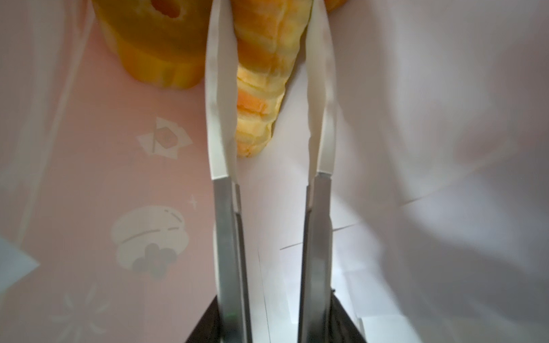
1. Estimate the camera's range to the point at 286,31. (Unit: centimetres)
That's 11.1 cm.
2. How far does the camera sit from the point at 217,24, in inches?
Roughly 3.8 in.
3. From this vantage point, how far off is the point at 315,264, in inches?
Somewhere near 3.2 in.
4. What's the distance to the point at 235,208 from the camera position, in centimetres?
Depth: 8.3 cm.
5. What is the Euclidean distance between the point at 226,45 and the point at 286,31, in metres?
Roughly 0.030 m in a straight line.
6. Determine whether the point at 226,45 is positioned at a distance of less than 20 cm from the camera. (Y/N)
Y.
